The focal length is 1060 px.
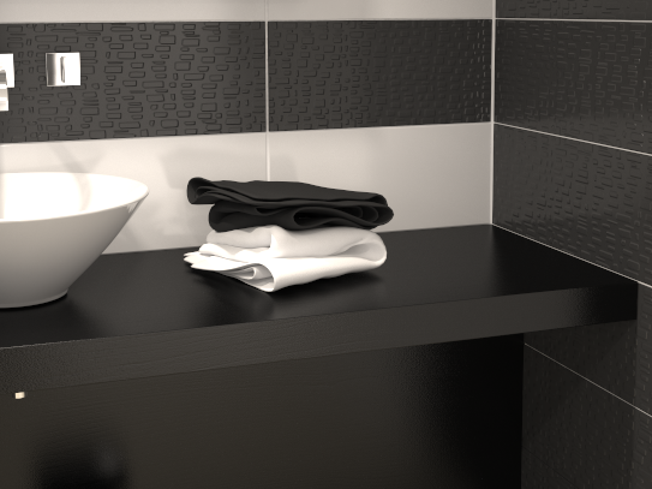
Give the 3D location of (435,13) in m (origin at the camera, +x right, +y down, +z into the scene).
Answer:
(0.29, -0.60, 2.75)

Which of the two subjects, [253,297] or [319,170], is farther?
[319,170]

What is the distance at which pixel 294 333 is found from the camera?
2076 millimetres

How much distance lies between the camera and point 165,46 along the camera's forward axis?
2.53 metres

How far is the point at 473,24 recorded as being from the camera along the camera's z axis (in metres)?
2.79

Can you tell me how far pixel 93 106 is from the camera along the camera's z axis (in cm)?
250

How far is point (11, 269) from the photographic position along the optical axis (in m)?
2.02

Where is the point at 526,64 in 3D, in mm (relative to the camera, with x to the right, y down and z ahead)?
(509, -456, 2674)

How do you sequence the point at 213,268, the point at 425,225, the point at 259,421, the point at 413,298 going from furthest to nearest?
the point at 425,225, the point at 259,421, the point at 213,268, the point at 413,298

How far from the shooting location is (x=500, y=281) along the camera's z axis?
233 cm

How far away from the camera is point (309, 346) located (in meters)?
2.09

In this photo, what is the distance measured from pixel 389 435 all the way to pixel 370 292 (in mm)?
628

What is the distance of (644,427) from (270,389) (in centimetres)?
86

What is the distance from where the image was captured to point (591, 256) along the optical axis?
249 centimetres

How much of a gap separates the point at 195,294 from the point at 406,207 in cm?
80

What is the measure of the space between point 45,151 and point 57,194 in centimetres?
14

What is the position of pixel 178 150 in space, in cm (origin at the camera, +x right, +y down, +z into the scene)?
(-36, -23, 259)

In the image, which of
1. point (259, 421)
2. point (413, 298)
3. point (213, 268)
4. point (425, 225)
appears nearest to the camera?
point (413, 298)

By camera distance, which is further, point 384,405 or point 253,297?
point 384,405

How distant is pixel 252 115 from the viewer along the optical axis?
2.64m

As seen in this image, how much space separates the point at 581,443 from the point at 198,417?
0.91 m

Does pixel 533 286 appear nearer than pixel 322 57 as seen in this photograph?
Yes

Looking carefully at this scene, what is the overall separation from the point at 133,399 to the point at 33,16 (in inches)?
35.9
